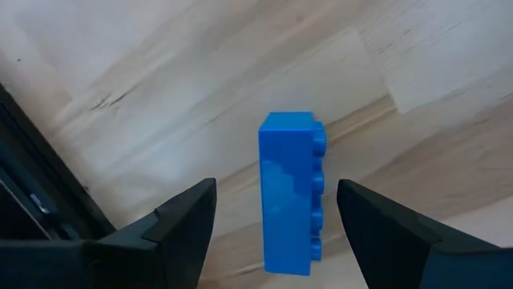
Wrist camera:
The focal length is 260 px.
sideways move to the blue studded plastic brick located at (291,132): right by 0.1 inches
